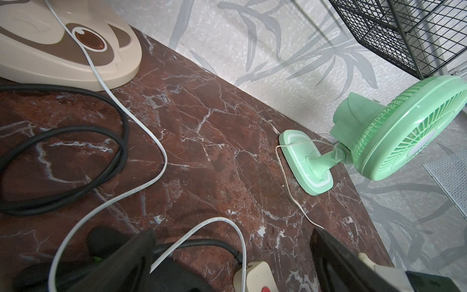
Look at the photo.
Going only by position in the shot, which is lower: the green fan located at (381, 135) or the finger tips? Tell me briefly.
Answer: The finger tips are lower in the shot.
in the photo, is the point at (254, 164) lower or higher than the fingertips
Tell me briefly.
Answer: The point at (254, 164) is higher in the photo.
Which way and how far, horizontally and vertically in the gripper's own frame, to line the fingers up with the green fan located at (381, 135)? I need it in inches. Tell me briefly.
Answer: Go 10.3 inches right and 1.1 inches down.
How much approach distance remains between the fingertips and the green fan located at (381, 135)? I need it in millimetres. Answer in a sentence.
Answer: The axial distance from the jaws to the green fan located at (381, 135) is 201 millimetres.
